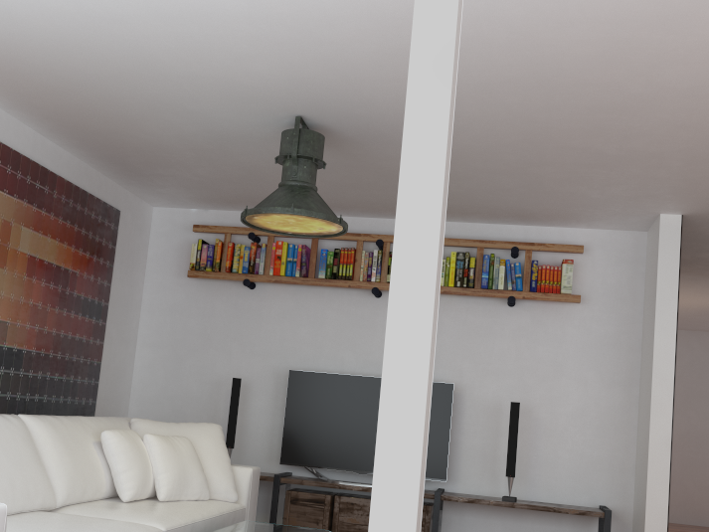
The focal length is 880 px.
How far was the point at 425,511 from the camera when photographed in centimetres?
611

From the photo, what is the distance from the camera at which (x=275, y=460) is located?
664 cm

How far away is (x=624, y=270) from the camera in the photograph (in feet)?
21.3

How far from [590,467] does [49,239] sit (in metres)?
4.02

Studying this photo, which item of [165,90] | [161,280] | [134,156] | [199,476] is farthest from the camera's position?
[161,280]

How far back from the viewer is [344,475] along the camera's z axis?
6.54 m

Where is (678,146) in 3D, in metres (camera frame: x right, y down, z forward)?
(1.68, -0.62, 4.63)

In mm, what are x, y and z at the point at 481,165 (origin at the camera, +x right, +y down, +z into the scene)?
(754, -593, 5265)

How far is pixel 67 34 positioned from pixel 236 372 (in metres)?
3.47

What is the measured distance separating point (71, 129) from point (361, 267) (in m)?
2.36

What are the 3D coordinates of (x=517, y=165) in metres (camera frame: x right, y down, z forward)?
(0.95, -0.59, 5.20)

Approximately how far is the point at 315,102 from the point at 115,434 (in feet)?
6.64

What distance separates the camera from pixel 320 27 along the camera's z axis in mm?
3611

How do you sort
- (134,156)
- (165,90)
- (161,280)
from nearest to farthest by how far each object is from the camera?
(165,90), (134,156), (161,280)

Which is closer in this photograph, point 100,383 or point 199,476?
point 199,476

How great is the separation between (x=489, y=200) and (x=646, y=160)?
1.33 m

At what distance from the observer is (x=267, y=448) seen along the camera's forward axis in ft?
21.9

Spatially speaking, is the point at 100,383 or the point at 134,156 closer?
the point at 134,156

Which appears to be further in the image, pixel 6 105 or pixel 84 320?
pixel 84 320

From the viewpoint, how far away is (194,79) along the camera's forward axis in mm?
4300

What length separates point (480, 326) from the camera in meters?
6.58

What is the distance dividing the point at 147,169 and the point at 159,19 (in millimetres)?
2477

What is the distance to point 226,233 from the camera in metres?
6.89
